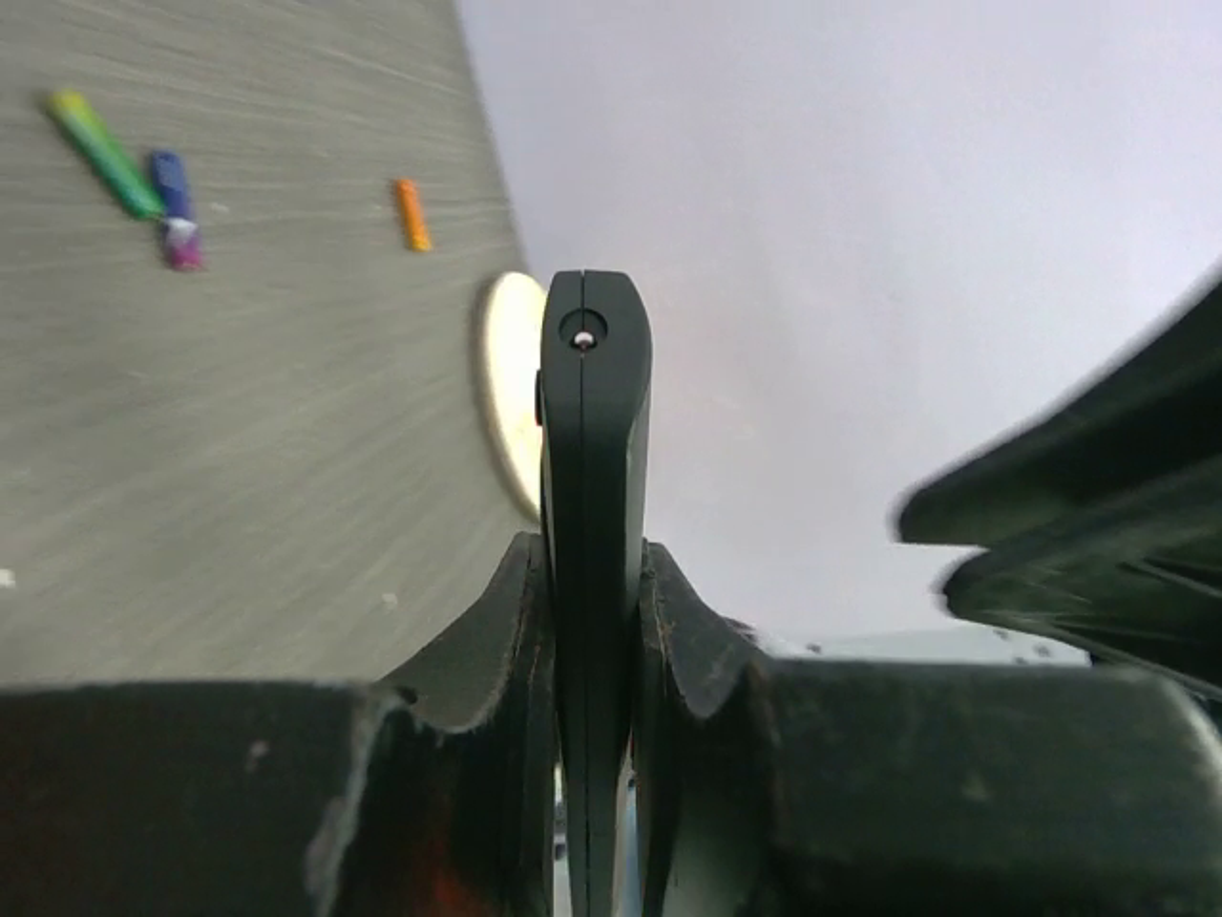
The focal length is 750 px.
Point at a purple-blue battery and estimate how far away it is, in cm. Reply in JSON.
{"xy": [180, 230], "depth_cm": 27.4}
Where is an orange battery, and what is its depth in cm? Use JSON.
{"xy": [409, 201], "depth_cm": 45.5}
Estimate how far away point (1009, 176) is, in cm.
61.2
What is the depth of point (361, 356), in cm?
39.0
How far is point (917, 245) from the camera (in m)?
0.64
